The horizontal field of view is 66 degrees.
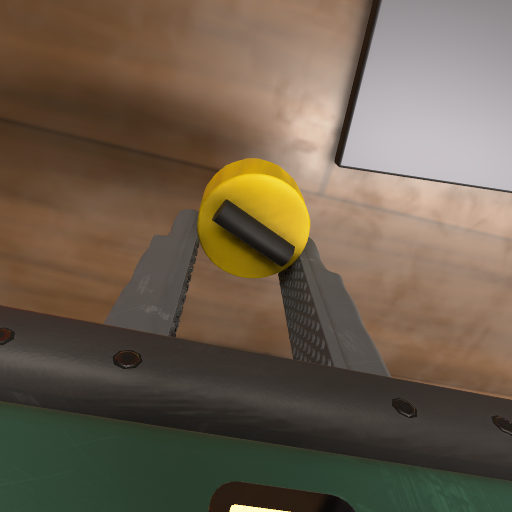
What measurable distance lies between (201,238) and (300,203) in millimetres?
41

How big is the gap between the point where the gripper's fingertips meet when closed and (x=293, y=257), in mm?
35

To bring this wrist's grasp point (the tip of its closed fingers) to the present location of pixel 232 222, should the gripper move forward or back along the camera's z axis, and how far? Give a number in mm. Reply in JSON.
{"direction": "back", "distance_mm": 44}

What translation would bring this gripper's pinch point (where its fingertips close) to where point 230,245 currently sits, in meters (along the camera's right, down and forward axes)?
(-0.004, 0.001, -0.030)

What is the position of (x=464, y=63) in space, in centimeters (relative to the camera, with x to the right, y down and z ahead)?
(11.0, -10.2, 20.9)

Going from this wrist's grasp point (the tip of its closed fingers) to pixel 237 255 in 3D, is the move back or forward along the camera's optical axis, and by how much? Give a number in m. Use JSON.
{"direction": "back", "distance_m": 0.028}

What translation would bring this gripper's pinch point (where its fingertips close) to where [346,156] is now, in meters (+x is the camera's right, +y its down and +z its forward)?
(0.059, -0.053, 0.042)

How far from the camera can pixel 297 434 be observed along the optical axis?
0.199ft

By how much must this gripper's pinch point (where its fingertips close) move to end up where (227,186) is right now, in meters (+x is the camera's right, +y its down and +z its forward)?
(-0.004, -0.021, -0.040)

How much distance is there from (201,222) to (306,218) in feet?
0.132

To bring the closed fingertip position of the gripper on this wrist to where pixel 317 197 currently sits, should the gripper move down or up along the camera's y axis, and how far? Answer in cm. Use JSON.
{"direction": "up", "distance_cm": 3.2}

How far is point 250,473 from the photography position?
5.2 centimetres

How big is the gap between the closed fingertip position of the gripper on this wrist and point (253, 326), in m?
0.122

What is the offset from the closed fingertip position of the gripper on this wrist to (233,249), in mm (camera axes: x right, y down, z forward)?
(-3, 2, -29)

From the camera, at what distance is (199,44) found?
0.210 m

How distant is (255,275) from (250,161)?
0.046m

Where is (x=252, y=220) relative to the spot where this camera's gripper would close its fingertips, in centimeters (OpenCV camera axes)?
(0.5, -0.8, -4.0)

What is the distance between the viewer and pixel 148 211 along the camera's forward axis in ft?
0.821

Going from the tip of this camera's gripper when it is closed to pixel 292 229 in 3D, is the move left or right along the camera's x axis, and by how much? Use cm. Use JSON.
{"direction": "right", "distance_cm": 2.0}

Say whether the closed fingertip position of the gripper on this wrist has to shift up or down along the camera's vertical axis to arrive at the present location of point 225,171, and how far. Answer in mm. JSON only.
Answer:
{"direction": "up", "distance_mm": 29}
